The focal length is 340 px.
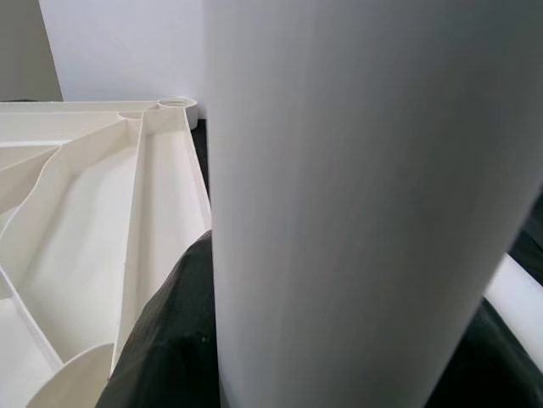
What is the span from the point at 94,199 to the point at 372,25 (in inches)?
11.97

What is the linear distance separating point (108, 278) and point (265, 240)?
18.9cm

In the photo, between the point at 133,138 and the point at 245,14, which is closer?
the point at 245,14

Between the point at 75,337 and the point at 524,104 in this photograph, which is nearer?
the point at 524,104

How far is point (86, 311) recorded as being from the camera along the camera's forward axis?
0.184m

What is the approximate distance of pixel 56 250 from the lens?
22.9 centimetres

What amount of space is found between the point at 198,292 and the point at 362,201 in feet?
0.115

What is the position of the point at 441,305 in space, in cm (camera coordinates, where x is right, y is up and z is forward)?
(2.8, -1.7, 5.6)

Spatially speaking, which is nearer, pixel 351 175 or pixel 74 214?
pixel 351 175

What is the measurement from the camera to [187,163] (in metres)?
0.371

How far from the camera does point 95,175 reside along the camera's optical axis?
1.099ft

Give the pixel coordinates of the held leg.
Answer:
(364, 205)

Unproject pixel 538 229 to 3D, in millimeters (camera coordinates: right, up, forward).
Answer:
(261, -28, 331)

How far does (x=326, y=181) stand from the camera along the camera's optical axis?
0.157 feet

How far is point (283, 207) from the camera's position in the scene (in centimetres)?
5.1

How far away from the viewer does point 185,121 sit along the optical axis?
0.484m

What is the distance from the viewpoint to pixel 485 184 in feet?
0.153
